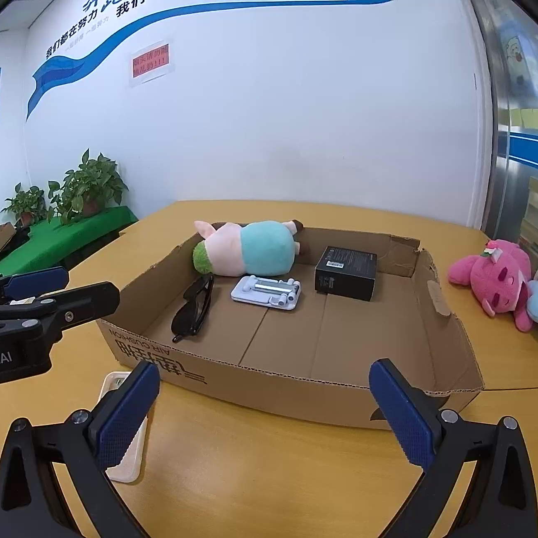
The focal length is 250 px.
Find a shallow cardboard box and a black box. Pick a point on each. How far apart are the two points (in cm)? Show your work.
Shallow cardboard box: at (300, 363), depth ≈ 30.2 cm
Black box: at (344, 271), depth ≈ 38.5 cm
Offset across the image ≈ 14.3 cm
Depth offset = 38.5 − 30.2 = 8.3 cm
Total distance = √(offset across the image² + depth offset²) = √(14.3² + 8.3²) = 16.5 cm
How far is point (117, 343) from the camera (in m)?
0.272
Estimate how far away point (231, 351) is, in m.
0.324
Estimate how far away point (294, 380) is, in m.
0.194
